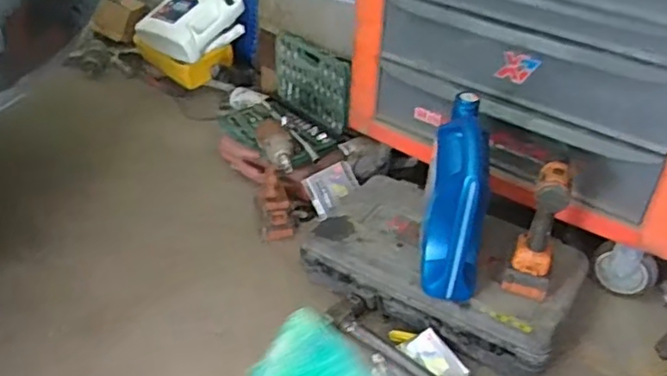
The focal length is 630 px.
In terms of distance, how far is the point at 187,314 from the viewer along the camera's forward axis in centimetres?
116.9

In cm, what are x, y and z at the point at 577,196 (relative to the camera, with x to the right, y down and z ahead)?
(47.8, 1.6, 122.6)

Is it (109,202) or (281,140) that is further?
(109,202)

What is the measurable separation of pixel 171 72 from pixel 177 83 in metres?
0.04

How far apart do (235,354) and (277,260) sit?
278 millimetres

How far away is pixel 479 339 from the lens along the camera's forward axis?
3.584 feet

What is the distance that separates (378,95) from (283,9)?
1.119 feet

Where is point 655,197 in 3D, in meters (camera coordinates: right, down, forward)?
(0.573, 0.018, 1.117)

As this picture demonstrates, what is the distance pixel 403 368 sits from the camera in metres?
1.09

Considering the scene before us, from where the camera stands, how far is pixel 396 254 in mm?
1197

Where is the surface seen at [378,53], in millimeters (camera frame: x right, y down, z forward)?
(95, -281, 1313)

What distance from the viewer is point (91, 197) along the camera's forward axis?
1.35 m

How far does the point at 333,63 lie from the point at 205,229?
1.568 ft

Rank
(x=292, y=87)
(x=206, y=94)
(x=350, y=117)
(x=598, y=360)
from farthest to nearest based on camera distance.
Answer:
(x=206, y=94) > (x=292, y=87) > (x=350, y=117) > (x=598, y=360)

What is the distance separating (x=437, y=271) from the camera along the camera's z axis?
107.5 cm

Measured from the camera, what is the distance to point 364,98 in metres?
1.40

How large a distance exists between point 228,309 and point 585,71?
803 mm

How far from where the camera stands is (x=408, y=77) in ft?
4.34

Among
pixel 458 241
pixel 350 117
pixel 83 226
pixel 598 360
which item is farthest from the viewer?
pixel 350 117

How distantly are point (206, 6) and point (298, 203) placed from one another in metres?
0.66

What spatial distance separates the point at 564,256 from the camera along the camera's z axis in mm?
1203

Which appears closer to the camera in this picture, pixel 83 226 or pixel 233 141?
pixel 83 226

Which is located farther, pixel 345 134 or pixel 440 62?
pixel 345 134
